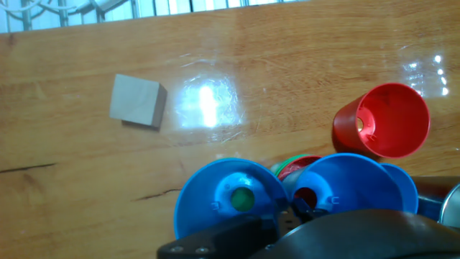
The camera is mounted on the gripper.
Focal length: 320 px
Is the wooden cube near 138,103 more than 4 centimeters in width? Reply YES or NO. YES
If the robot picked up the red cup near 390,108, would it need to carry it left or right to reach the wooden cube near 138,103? left
